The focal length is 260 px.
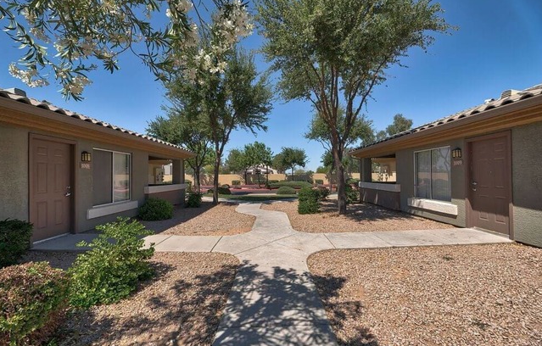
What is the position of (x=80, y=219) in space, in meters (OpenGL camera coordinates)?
(-4.95, -1.20, -6.67)

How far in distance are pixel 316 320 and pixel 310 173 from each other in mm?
44559

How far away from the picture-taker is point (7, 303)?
6.76ft

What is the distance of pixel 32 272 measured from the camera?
96.4 inches

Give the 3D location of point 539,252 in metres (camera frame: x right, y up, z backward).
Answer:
(5.17, -1.52, -5.00)

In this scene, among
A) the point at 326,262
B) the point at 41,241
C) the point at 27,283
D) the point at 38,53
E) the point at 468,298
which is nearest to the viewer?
the point at 27,283

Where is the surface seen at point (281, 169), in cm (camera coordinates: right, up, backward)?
(182, 71, -4676)

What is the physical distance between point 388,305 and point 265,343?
5.46ft

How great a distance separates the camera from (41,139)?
5.70 metres

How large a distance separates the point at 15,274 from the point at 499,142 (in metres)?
8.77

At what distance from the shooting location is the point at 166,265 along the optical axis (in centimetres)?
449

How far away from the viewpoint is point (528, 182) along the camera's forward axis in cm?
543

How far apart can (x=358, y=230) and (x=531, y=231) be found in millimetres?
3498

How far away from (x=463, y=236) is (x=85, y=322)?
748 centimetres

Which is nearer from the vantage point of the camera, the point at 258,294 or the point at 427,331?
the point at 427,331

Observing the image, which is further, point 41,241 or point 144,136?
point 144,136

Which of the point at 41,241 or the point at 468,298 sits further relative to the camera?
the point at 41,241

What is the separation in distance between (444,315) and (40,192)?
7.69 m

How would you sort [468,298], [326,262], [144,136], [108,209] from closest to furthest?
[468,298], [326,262], [108,209], [144,136]

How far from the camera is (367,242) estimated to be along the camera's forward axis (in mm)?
5878

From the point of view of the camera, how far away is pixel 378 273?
13.5 feet

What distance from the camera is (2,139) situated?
189 inches

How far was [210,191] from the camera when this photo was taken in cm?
2547
